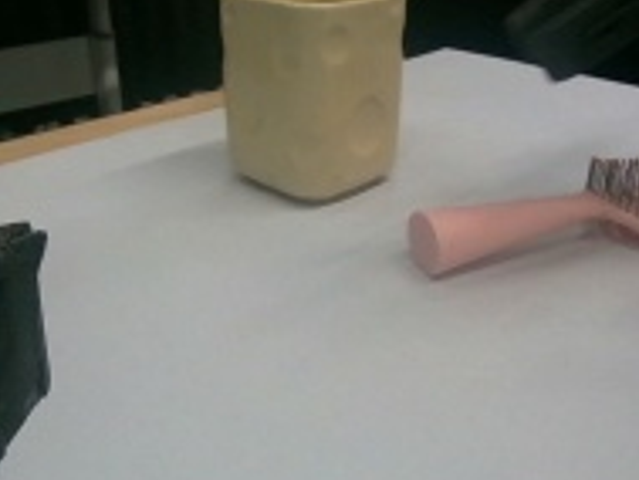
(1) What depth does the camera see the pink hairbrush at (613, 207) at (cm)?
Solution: 36.3 cm, roughly.
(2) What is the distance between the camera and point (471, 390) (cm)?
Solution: Maybe 26.9 cm.
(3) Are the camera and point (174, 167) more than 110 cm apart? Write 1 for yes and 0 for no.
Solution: 0
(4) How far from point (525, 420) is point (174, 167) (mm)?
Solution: Best guess: 286 mm.
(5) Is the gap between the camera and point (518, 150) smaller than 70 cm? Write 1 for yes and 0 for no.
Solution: 1
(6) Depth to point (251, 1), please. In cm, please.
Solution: Roughly 37.7 cm.
